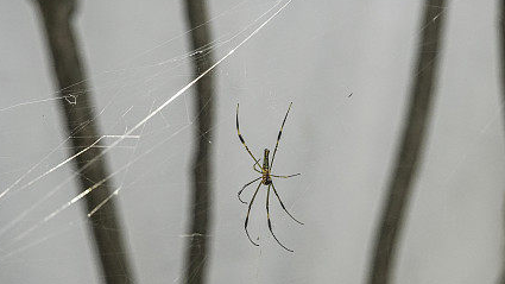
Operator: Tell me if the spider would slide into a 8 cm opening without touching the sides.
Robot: yes
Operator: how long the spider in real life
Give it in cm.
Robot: Approximately 9.0 cm.
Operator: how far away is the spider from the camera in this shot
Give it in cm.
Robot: 58.4 cm, roughly.
